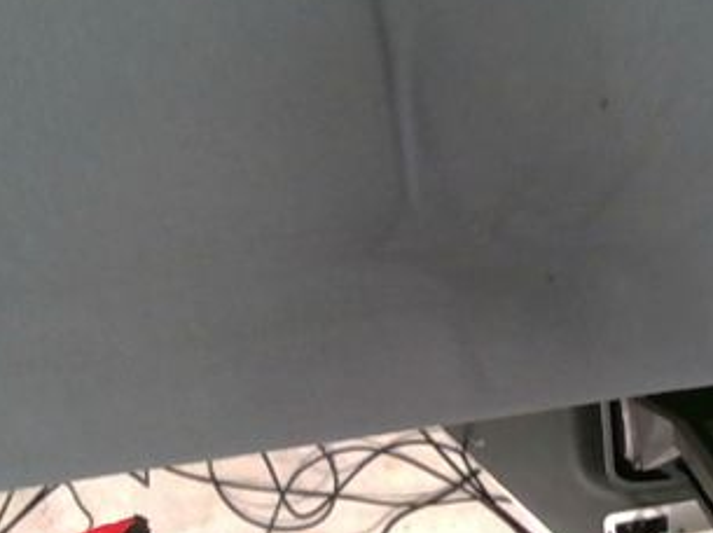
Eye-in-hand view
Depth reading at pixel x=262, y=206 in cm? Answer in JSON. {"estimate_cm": 22.1}
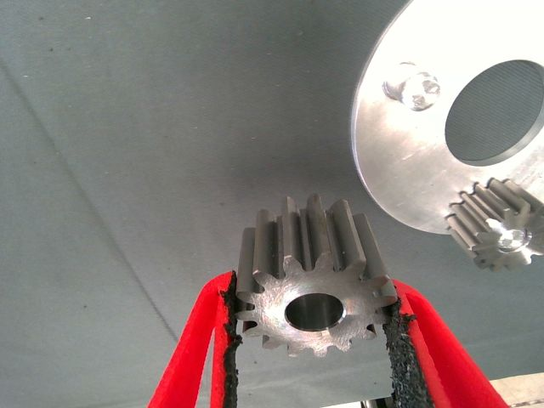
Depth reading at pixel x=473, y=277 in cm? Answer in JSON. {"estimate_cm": 21.7}
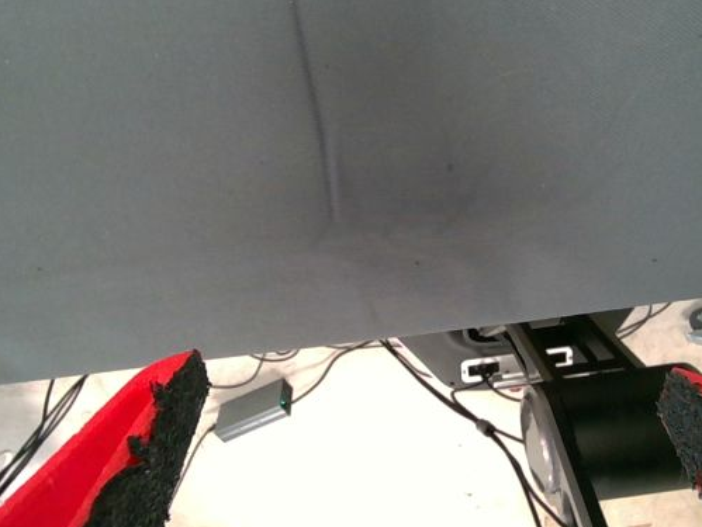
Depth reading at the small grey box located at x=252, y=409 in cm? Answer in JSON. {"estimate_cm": 144.9}
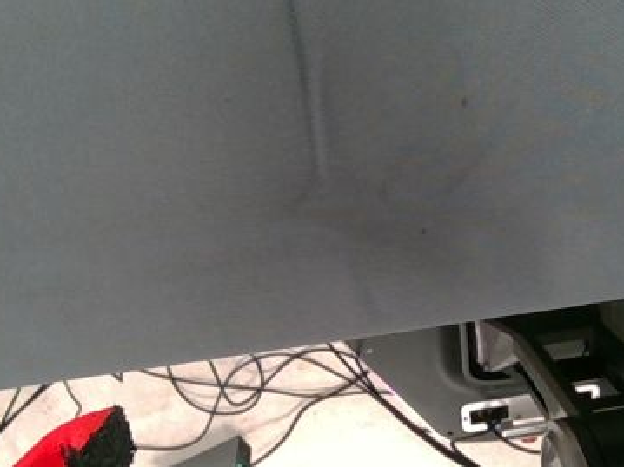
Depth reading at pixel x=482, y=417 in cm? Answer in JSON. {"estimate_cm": 99.9}
